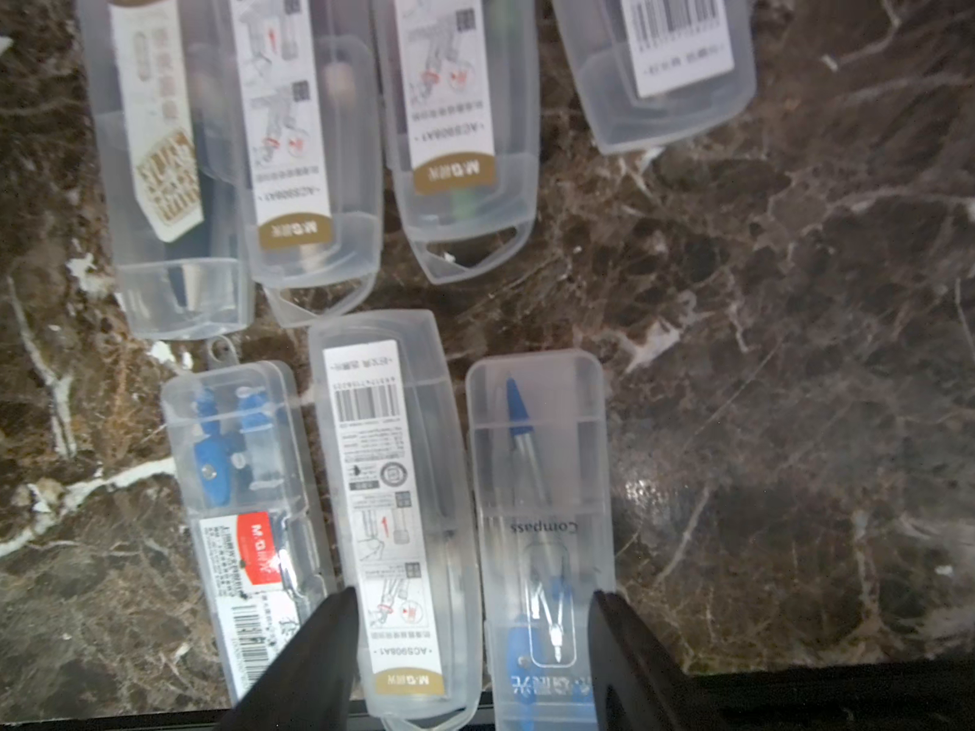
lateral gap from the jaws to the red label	Left: 7.5 cm.
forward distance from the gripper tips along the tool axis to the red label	4.0 cm.
